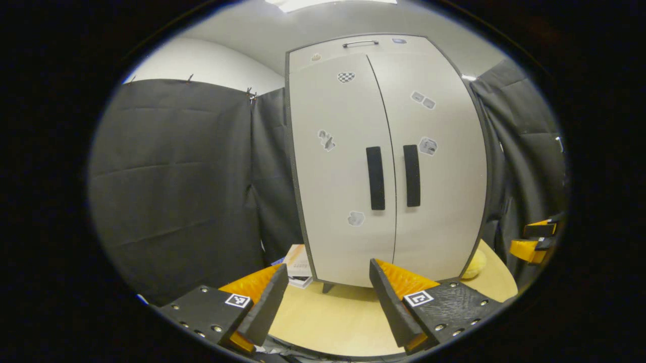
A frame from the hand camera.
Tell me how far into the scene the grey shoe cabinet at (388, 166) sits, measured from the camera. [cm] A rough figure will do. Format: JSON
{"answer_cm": 33}
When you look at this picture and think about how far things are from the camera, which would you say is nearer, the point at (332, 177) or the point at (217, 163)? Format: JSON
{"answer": "point at (332, 177)"}
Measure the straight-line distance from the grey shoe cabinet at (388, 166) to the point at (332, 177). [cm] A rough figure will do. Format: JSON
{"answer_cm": 14}
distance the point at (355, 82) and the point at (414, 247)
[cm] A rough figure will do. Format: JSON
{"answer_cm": 50}
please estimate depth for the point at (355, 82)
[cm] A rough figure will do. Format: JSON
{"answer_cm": 33}
